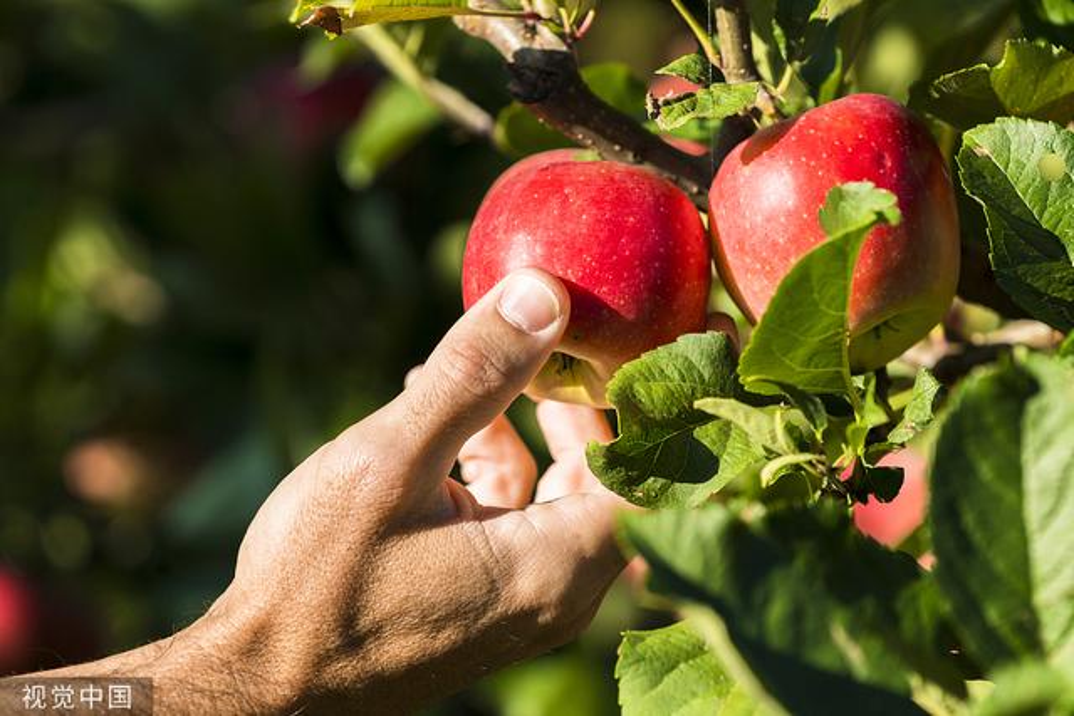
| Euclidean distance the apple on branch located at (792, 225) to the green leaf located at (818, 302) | 7.4 cm |
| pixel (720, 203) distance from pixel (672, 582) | 19.7 cm |
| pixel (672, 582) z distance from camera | 52.9 cm |
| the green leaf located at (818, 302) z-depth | 60.9 cm |
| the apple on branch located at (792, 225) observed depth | 67.9 cm |
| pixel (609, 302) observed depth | 70.1 cm |
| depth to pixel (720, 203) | 69.9 cm |
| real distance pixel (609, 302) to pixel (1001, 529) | 18.8 cm |
